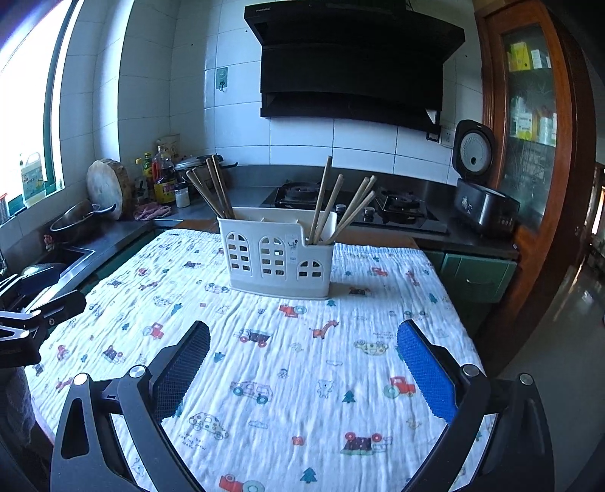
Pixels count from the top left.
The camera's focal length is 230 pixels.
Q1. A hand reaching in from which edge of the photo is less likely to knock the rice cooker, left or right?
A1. left

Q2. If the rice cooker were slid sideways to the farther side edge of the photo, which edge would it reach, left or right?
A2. left

